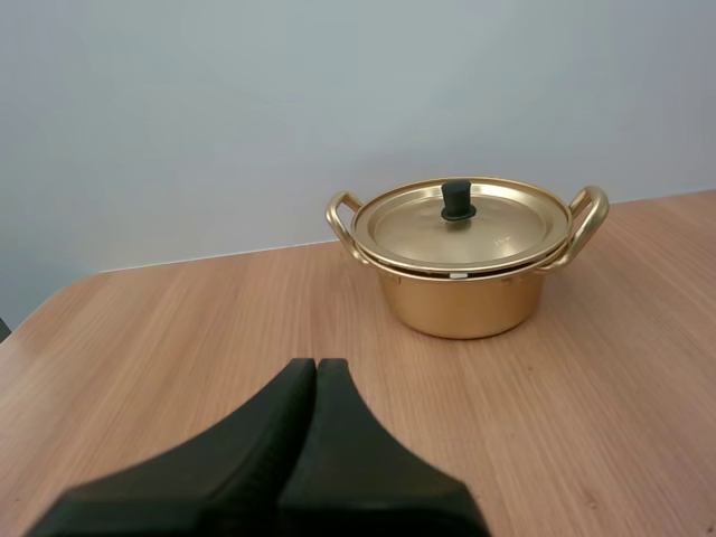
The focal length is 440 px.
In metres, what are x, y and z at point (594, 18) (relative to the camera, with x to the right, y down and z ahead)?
(0.209, -0.228, 0.394)

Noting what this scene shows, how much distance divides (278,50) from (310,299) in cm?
23.1

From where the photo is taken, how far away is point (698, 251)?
0.38m

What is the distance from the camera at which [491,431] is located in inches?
10.21

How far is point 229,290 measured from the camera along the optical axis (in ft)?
1.45

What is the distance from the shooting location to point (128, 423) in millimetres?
306

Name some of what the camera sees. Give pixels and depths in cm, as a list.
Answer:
- handle [594,213]: 29.2 cm
- small black knob [455,199]: 32.4 cm
- table [169,335]: 39.1 cm

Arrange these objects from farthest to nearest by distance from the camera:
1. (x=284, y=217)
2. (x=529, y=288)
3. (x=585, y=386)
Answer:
(x=284, y=217), (x=529, y=288), (x=585, y=386)

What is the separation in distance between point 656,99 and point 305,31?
1.157ft

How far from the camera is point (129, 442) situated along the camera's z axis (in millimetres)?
290

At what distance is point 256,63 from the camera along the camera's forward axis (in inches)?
15.86

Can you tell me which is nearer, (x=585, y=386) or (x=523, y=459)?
(x=523, y=459)

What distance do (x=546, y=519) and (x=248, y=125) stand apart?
403 millimetres

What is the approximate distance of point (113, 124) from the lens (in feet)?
1.40

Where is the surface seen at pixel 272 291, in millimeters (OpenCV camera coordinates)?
(-92, 23, 428)

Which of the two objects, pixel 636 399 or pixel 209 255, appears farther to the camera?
pixel 209 255

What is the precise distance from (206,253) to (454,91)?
12.82 inches

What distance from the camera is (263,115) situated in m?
0.43
